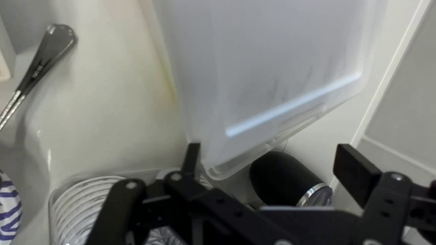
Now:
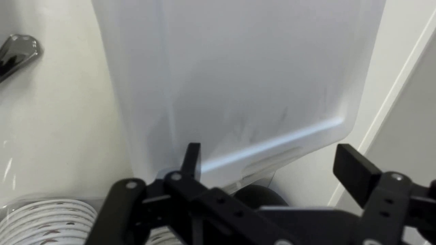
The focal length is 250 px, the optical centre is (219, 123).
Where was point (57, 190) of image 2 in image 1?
[100, 168]
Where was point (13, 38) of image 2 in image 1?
[51, 32]
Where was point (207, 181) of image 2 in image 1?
[244, 141]
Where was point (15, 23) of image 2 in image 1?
[51, 15]
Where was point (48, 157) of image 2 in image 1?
[90, 139]
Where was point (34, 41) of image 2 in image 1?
[69, 29]
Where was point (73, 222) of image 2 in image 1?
hidden
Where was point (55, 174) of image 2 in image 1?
[97, 154]
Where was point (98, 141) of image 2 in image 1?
[132, 120]
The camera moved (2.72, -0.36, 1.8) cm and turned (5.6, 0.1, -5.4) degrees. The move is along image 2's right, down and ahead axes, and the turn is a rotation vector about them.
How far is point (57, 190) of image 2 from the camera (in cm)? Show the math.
In image 1: (100, 168)
Lens distortion: small
With the camera's turn undone = (100, 168) rotated by (-5.6, -0.1, 5.4) degrees = (92, 182)
Disparity in x = 92 - 57 = 35 px
Pixels from centre = 92 - 219 = -127 px
Depth = (focal length × move right - pixels from centre × move ahead) / disparity = (250 × 2.72 - (-127) × 1.8) / 35 = (680 - (-228.6)) / 35 = 908.6 / 35 = 26.0 cm
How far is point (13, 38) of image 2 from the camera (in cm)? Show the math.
In image 1: (51, 32)
Lens distortion: small
With the camera's turn undone = (51, 32) rotated by (-5.6, -0.1, 5.4) degrees = (64, 44)
Disparity in x = 64 - 13 = 51 px
Pixels from centre = 64 - 219 = -155 px
Depth = (focal length × move right - pixels from centre × move ahead) / disparity = (250 × 2.72 - (-155) × 1.8) / 51 = (680 - (-279)) / 51 = 959 / 51 = 18.8 cm
